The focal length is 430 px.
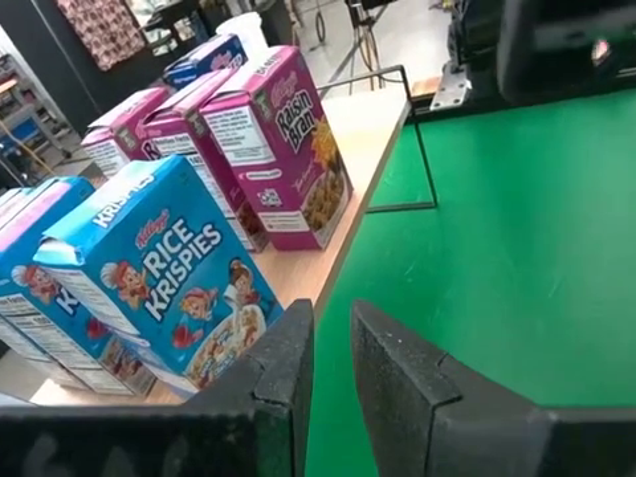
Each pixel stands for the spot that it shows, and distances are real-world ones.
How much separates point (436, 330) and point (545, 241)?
0.477ft

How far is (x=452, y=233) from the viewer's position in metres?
0.493

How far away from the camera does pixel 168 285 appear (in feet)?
0.629

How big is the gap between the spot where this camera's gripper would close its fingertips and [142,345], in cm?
12.0

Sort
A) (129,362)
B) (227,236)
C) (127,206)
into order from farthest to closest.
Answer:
(129,362), (227,236), (127,206)

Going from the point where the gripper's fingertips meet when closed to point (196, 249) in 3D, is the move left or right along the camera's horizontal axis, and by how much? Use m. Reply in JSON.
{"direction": "left", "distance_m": 0.063}

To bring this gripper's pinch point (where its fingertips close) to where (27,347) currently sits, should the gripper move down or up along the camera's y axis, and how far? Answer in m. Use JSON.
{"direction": "down", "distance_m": 0.047}

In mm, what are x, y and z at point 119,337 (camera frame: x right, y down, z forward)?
(-97, 48, 203)

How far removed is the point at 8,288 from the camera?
19.9 centimetres

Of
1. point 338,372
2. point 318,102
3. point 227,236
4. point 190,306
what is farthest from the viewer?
point 338,372

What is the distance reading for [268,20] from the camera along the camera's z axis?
4.109m

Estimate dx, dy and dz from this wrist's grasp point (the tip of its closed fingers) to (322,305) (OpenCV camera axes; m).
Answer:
(-0.001, 0.024, 0.172)

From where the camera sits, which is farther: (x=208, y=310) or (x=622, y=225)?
(x=622, y=225)

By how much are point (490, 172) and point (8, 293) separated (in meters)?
0.520

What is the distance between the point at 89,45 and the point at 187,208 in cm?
584.6

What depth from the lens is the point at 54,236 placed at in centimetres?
17.0

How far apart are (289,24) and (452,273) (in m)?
4.545

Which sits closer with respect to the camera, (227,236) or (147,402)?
(227,236)

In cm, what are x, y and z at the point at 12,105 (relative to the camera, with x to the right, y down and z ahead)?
(-327.0, -142.5, 437.5)

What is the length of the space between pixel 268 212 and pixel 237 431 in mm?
260

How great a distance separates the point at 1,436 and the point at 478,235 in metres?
0.485

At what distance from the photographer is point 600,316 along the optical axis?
14.07 inches

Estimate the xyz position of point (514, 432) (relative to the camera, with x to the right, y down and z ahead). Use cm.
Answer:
(1.8, 1.8, 4.1)

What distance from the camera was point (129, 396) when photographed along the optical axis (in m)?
0.261

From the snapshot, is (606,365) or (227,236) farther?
(606,365)

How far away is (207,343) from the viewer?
212 millimetres

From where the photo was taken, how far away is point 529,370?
344 millimetres
